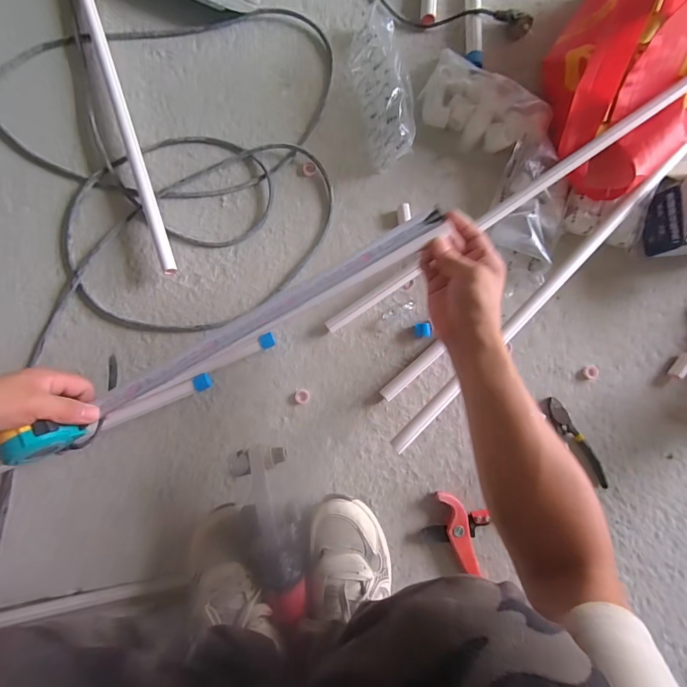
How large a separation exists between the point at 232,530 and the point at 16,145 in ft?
2.21

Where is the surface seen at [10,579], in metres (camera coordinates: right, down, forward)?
(-0.475, 0.337, 0.516)

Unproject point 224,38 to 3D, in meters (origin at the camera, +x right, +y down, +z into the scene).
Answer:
(-0.198, -0.508, 0.604)

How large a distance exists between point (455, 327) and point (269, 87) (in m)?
0.52

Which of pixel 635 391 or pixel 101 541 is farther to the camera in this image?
pixel 635 391

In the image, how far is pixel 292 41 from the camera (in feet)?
1.99

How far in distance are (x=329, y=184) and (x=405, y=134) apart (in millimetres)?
136

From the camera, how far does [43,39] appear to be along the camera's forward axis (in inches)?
23.19

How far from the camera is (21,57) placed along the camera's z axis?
1.896ft

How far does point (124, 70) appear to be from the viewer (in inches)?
23.27

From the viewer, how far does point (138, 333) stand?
560 mm

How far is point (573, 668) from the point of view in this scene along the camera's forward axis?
0.486ft

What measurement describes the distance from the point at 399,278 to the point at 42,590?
0.69 metres

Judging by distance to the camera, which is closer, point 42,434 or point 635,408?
point 42,434

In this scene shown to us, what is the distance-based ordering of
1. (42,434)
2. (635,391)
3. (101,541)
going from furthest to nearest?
(635,391) > (101,541) > (42,434)

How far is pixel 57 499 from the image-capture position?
531 mm

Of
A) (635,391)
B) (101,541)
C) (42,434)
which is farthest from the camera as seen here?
(635,391)

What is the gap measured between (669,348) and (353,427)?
0.53 meters

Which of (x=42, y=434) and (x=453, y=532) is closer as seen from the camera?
(x=42, y=434)

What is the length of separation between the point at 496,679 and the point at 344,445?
42.5 centimetres

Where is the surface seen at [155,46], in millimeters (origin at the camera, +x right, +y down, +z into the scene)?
(-308, -486, 593)

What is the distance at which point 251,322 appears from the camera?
1.321 feet

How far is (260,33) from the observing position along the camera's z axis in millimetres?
605
